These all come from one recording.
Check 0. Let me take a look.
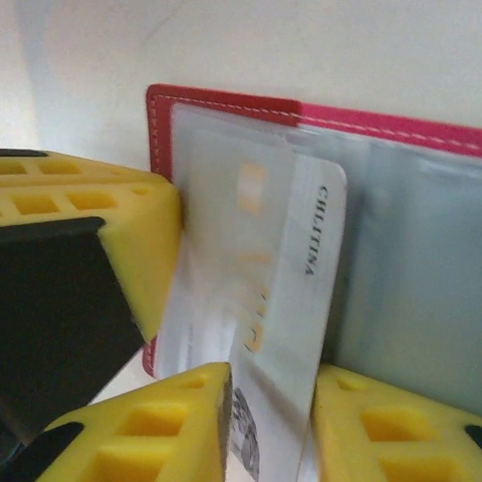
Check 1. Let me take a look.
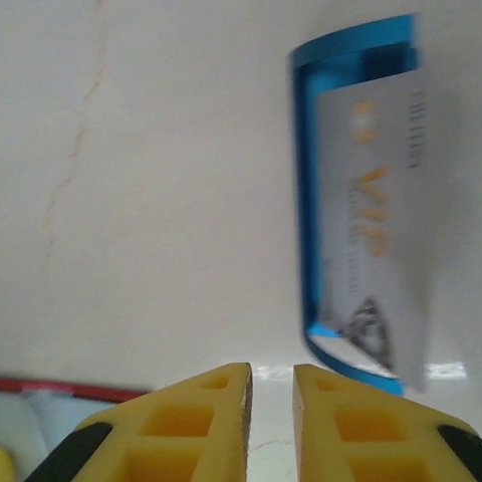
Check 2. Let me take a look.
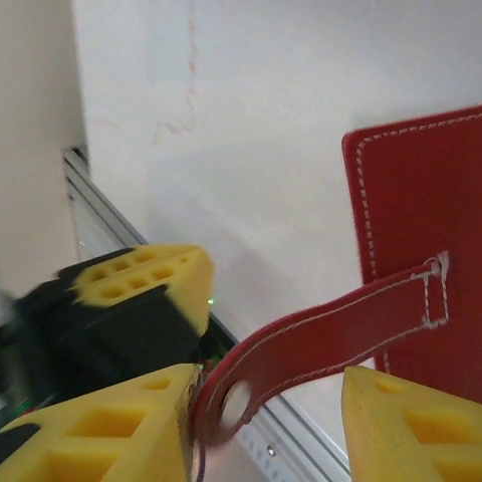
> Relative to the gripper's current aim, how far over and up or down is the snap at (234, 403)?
Left 9 millimeters and down 6 millimeters
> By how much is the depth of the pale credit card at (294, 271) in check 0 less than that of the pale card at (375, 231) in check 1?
33 millimeters
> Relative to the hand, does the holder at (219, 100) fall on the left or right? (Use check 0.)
Left
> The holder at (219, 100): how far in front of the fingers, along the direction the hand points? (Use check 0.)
39 millimeters
